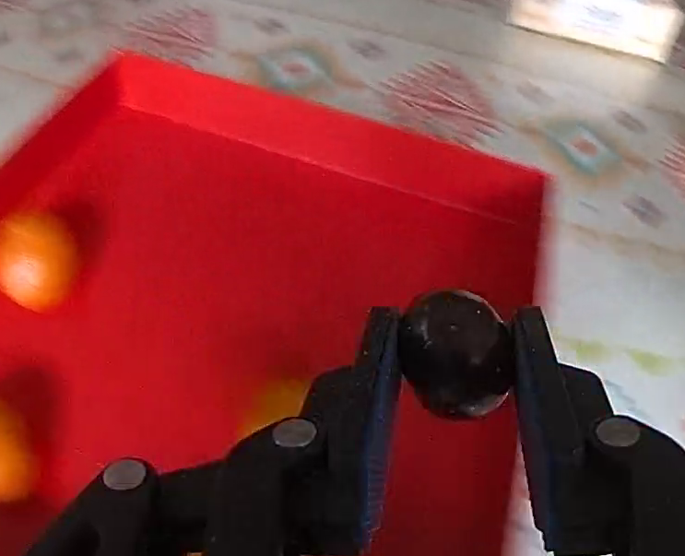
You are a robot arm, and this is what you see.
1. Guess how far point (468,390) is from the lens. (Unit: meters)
roughly 0.111 meters
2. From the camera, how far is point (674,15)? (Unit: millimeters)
roughly 361 millimeters
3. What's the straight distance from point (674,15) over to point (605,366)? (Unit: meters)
roughly 0.323 meters
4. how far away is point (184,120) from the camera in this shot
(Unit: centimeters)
roughly 28.4 centimeters
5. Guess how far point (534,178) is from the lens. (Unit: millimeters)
roughly 243 millimeters
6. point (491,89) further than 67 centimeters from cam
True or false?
false
